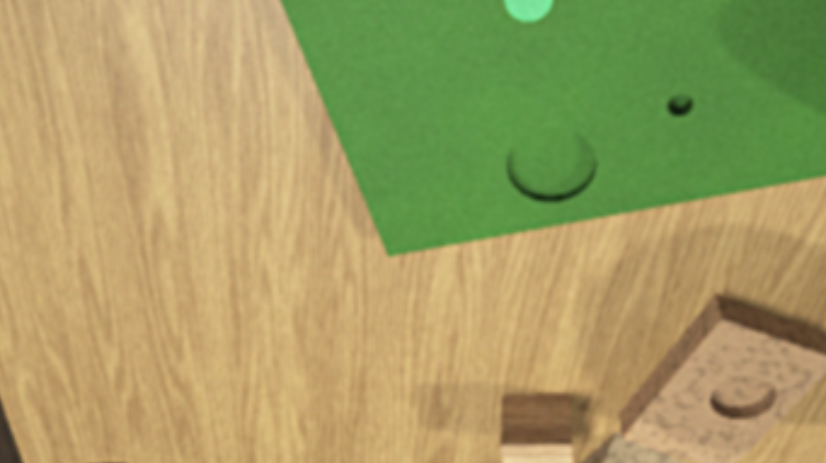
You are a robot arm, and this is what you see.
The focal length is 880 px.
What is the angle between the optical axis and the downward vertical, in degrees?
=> 38 degrees
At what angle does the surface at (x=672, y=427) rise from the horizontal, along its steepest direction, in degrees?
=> 0 degrees
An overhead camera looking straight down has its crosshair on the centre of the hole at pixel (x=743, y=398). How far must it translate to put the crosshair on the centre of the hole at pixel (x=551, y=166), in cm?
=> 13.8cm
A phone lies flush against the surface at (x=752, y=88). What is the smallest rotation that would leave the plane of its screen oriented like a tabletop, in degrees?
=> 0 degrees
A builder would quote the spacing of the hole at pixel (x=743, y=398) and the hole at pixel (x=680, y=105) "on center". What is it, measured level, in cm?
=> 14.0cm
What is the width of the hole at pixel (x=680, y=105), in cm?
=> 0.8cm
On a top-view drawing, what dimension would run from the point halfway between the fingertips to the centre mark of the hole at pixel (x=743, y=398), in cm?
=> 19.2cm
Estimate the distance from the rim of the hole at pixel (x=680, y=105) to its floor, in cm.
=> 0.6cm
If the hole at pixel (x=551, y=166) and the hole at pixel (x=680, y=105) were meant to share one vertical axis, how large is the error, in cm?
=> 4.7cm
